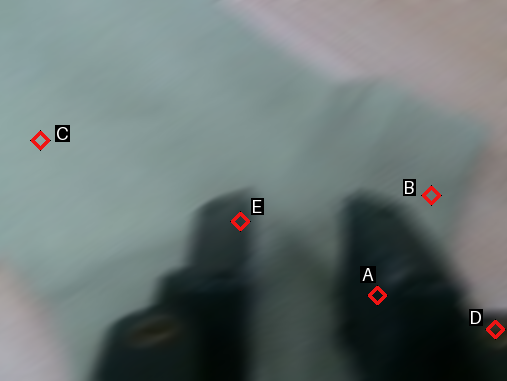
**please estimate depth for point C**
4.5 inches

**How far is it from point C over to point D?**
3.5 inches

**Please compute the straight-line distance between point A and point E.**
0.9 inches

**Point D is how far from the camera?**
2.8 inches

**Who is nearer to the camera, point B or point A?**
point A

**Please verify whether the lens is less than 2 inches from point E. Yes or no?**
no

